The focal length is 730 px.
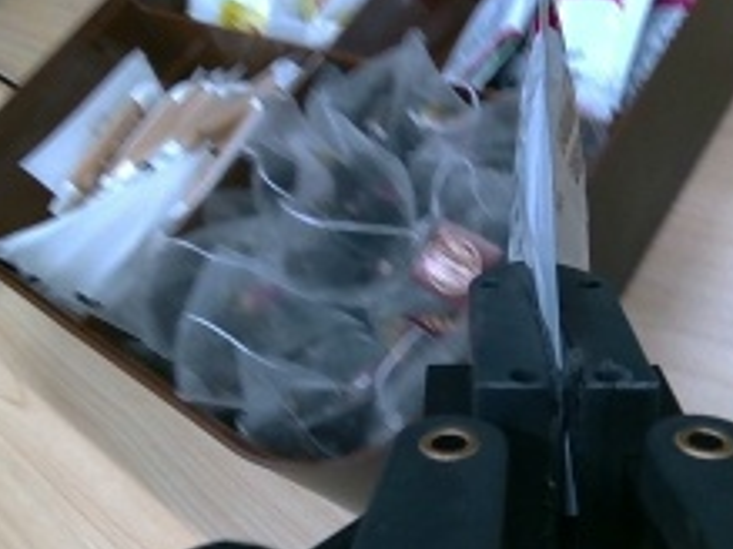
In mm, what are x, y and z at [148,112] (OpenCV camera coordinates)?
(-91, -69, 326)

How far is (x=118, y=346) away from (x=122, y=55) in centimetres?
16.7

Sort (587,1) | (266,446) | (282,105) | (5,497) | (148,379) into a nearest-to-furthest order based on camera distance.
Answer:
1. (266,446)
2. (148,379)
3. (587,1)
4. (282,105)
5. (5,497)

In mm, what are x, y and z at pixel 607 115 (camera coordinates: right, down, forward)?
(69, -46, 200)

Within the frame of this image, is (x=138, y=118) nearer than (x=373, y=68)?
No

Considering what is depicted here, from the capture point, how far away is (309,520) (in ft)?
0.776

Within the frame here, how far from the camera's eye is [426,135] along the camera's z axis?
221mm

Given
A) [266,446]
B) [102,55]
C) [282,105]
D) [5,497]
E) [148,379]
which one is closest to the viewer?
[266,446]

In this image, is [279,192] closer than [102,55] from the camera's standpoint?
Yes

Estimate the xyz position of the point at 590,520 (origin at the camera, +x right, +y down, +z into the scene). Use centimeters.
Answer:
(2.4, 2.7, 7.6)

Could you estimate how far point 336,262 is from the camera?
21.2 cm

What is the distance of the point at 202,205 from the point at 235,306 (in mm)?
49

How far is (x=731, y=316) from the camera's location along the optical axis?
0.207 metres

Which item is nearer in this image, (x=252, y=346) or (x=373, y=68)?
(x=252, y=346)

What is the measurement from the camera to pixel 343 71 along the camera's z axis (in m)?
0.265

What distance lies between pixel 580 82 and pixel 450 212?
0.062 meters

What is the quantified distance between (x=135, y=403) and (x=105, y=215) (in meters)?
0.075

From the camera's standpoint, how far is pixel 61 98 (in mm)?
329

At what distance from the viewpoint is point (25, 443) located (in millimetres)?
311

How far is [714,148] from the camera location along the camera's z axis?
23.8 centimetres

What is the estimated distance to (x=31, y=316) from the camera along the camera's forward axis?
350mm

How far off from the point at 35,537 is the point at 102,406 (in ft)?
0.166

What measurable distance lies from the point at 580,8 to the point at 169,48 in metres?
0.195
